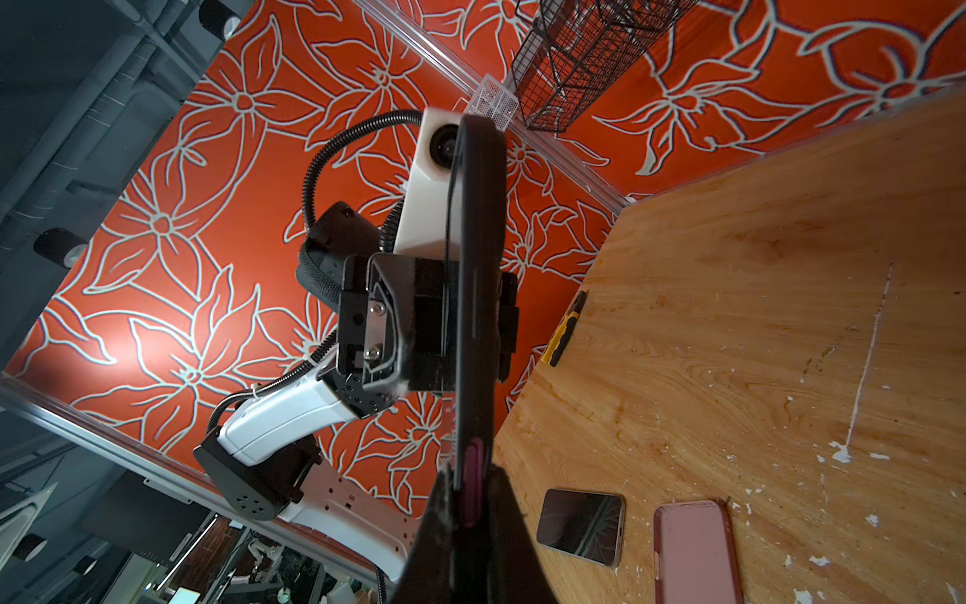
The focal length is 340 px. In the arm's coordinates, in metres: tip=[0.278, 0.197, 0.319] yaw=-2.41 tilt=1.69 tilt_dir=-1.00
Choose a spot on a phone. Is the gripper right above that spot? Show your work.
Phone: at (478, 313)
Going straight down, the gripper lands: below the picture
Offset right in the picture ≈ 0.042 m
Offset up in the picture ≈ -0.004 m
Picture right, in the arm's axes = (cos(yaw), sin(yaw)) = (cos(-2.41), sin(-2.41)) = (-0.744, -0.668)
Picture up, in the arm's axes = (-sin(yaw), cos(yaw)) = (0.668, -0.744)
Move = offset right × picture right + offset up × picture up = 0.042 × (-0.744, -0.668) + (-0.004) × (0.668, -0.744) = (-0.034, -0.025) m
Goal = tip + move = (0.278, 0.197) + (-0.034, -0.025) = (0.244, 0.172) m
Distance to move = √((-0.034)² + (-0.025)²) = 0.042 m
Lined up (within 0.02 m)? 0.042 ≥ 0.02, so no
